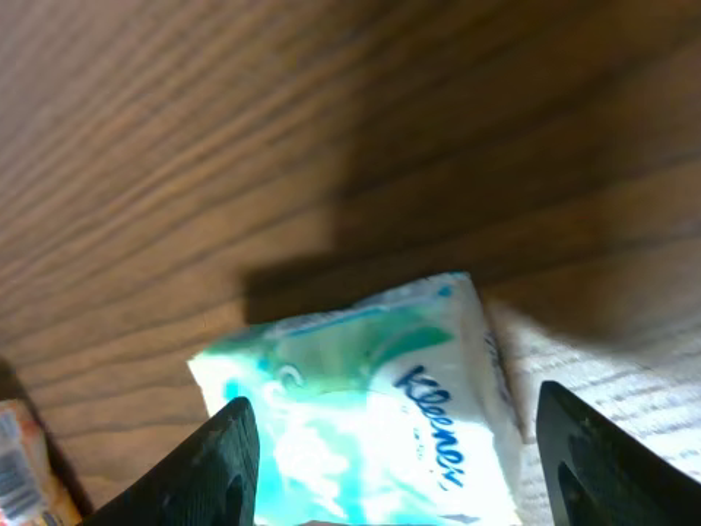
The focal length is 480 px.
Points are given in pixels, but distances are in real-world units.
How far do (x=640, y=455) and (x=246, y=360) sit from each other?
3.26 inches

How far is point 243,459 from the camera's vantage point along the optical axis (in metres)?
0.086

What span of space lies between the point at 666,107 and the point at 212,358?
0.117 metres

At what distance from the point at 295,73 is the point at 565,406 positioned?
0.329 feet

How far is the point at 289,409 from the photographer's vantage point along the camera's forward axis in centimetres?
10.8

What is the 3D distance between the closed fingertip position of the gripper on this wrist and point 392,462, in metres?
0.010

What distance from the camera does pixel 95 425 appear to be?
0.200 metres

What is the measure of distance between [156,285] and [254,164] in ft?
0.195

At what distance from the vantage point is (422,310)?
9.6cm

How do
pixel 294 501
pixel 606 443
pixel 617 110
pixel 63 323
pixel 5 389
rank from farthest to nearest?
1. pixel 5 389
2. pixel 63 323
3. pixel 294 501
4. pixel 617 110
5. pixel 606 443

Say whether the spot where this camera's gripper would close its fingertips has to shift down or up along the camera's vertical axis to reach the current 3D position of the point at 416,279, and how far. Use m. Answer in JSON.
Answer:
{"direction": "up", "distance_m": 0.030}

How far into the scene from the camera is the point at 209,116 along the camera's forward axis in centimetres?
13.9

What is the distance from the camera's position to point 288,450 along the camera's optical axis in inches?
4.34

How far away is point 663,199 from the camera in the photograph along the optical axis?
0.307ft

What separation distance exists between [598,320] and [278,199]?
89mm

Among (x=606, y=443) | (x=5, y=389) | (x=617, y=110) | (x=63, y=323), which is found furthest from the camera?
(x=5, y=389)

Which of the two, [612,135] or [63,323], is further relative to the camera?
[63,323]

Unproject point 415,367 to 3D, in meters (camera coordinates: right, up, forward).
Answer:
(0.013, -0.021, 0.094)

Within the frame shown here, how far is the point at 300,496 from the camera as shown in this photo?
0.369 feet

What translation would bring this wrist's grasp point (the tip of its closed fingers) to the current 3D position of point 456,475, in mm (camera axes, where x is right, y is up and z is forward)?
(15, -9, 2)

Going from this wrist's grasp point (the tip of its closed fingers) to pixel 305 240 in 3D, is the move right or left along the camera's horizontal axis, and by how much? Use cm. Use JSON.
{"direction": "left", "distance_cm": 1.9}

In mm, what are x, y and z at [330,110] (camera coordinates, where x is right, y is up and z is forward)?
(-5, 39, 122)

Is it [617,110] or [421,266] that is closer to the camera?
[617,110]

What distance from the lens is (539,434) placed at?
0.091m

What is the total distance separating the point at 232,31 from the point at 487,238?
0.286 ft

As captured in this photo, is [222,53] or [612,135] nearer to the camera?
[612,135]

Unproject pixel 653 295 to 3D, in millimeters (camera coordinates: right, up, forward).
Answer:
(66, -7, 99)
